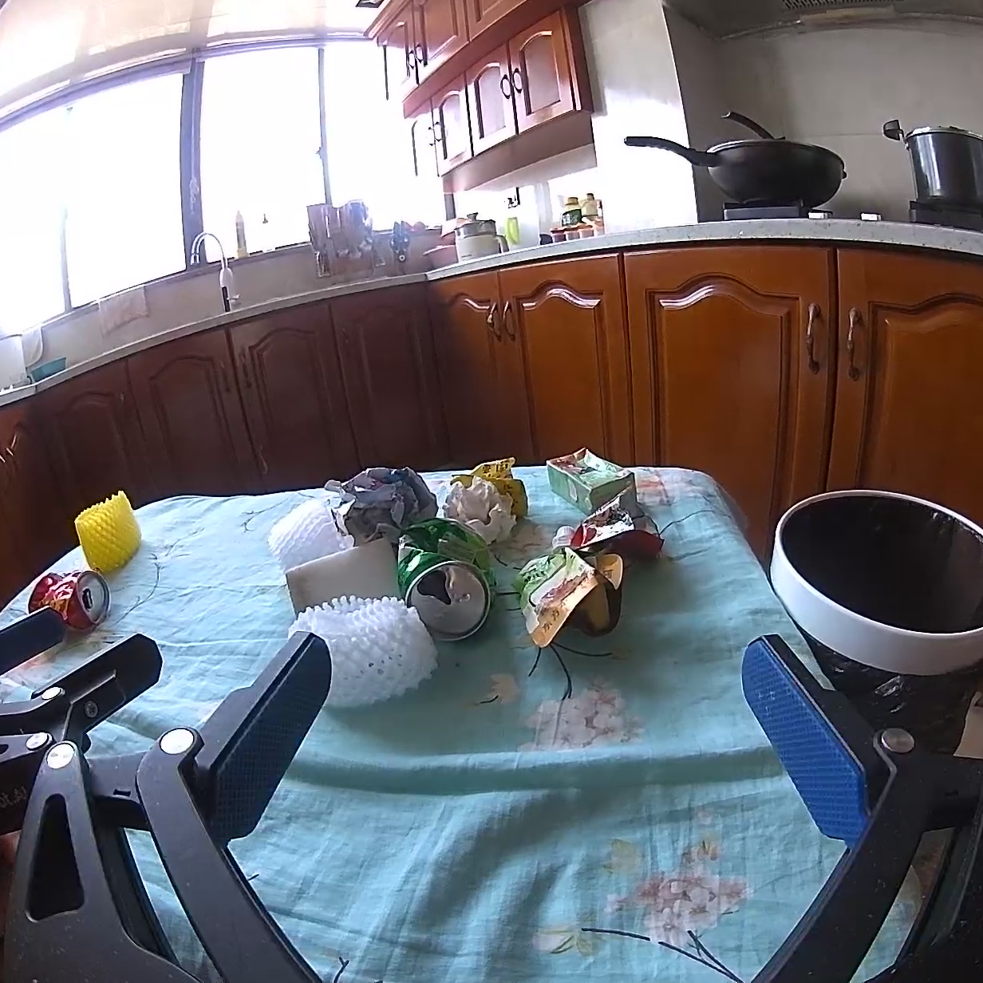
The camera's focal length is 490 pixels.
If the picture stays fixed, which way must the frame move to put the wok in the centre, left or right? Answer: Right.
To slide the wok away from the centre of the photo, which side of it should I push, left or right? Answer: Left.
